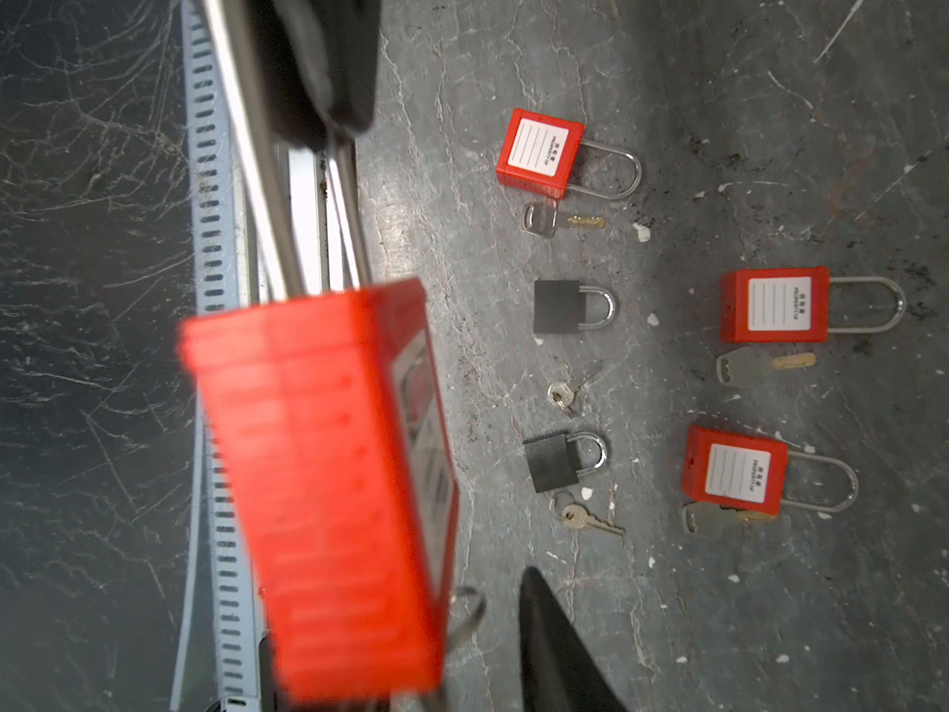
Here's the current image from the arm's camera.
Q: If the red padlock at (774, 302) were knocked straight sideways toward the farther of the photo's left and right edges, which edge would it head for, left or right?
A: left
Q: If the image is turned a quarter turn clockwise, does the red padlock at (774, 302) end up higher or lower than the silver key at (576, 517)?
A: lower
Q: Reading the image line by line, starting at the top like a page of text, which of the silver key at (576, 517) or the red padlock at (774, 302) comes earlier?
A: the red padlock
